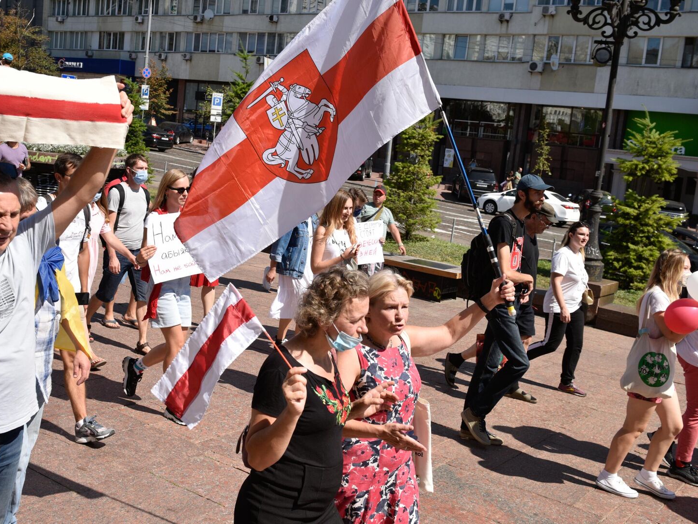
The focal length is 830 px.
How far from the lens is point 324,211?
8075 millimetres

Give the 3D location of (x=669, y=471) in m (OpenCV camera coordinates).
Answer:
(2.44, 1.60, 6.39)

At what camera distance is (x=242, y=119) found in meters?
4.06

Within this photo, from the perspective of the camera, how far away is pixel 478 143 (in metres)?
54.3

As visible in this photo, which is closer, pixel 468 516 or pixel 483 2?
pixel 468 516

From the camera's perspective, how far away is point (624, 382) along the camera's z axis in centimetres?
575

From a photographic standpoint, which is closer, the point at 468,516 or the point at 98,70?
the point at 468,516

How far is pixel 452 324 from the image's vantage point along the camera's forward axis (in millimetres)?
4629

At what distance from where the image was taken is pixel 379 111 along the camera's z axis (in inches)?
169

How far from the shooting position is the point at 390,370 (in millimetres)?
3820

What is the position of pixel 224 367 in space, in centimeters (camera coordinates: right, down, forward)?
(-59, 49, 389)

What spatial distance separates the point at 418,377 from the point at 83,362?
1706 millimetres

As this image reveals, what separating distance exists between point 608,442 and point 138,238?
16.0 ft

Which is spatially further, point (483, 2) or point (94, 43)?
point (94, 43)

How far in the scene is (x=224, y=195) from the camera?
13.1 ft

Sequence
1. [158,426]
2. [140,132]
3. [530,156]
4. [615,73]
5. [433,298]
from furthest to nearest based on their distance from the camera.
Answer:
1. [530,156]
2. [140,132]
3. [615,73]
4. [433,298]
5. [158,426]

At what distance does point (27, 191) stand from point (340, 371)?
4.92 ft

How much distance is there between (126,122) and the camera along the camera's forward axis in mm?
3113

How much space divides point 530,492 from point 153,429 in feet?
8.91

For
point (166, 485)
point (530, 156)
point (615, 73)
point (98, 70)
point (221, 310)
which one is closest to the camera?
point (221, 310)

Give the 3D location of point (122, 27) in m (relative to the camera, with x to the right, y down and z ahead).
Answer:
(-19.87, -20.59, 72.60)

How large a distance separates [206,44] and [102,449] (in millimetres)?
65812

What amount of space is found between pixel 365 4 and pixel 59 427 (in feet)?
11.9
